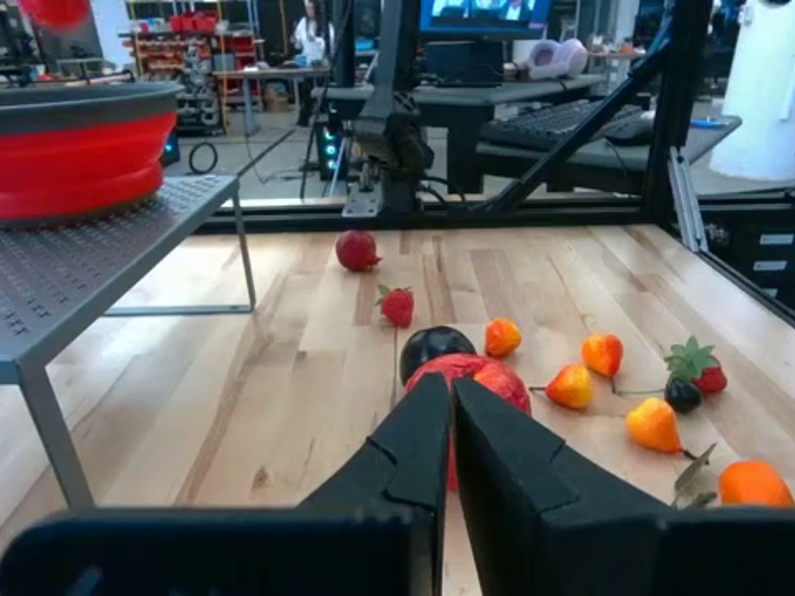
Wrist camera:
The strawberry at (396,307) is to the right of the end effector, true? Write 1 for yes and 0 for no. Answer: 0
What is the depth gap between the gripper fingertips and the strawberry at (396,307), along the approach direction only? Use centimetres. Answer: 41.0 centimetres.
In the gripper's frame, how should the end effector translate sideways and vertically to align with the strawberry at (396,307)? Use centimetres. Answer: Left: 1.4 centimetres, down: 13.1 centimetres.
